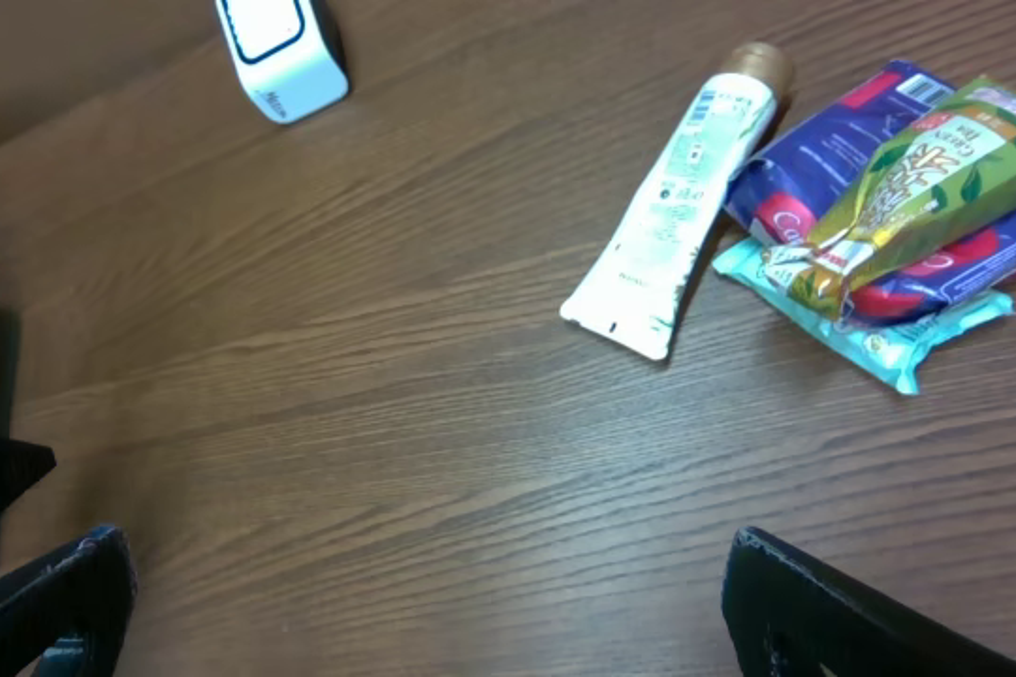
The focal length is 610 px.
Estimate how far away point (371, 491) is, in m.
0.469
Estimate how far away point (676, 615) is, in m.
0.367
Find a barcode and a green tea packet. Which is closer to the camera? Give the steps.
Barcode: pixel (922, 87), depth ≈ 33.4 cm
Green tea packet: pixel (947, 179), depth ≈ 27.0 cm
Comparison: 27.0 < 33.4
Closer to the camera: green tea packet
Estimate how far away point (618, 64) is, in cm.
47.2
